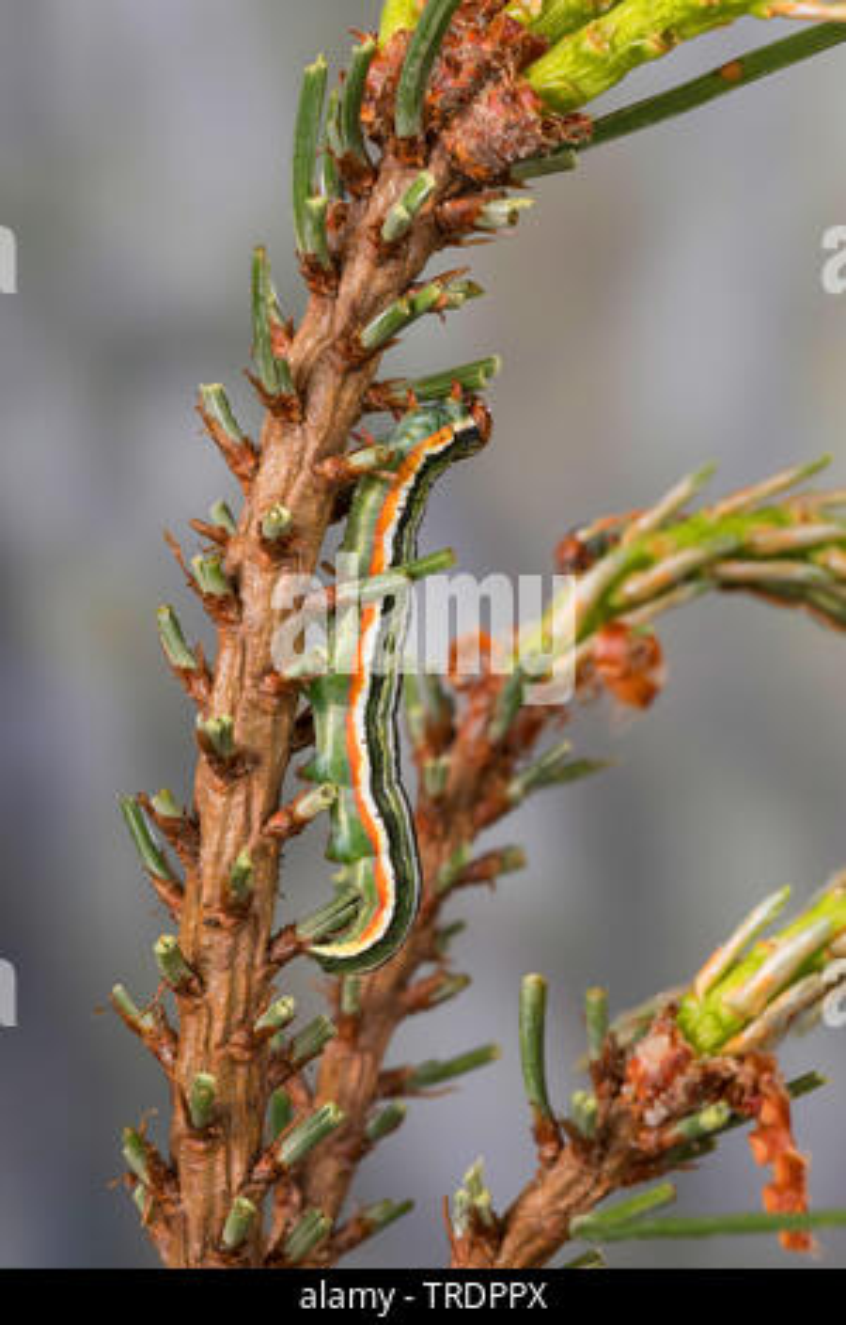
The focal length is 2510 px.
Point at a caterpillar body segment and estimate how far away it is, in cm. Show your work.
Position in the image: (379, 694)
Endpoints: (351, 971), (413, 413)
Span in pixels = sqrt((413 - 351)^2 + (971 - 413)^2) = 561 px
Physical span: about 3.1 cm
Distance from the camera = focal length * physical span / span in pixels = 2510 * 3.1 / 561 = 13.9 cm
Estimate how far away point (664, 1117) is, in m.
0.132
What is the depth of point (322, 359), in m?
0.132
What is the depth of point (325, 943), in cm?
13.9
